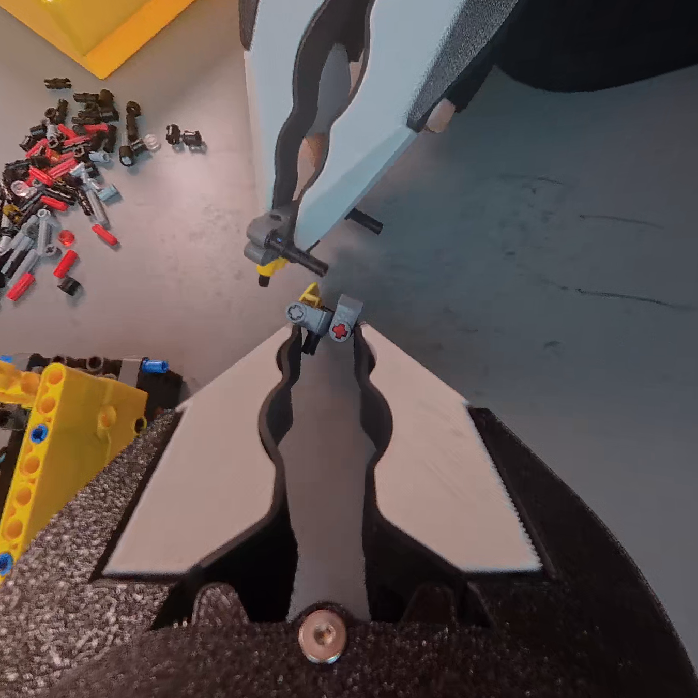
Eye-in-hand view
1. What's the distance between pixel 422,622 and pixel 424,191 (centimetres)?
About 19.2 cm, straight-line.
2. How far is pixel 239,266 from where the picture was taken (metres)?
Somewhere near 0.207 m.
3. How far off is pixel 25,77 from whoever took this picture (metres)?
It's 0.275 m away.
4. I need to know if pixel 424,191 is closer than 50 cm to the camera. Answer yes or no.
yes
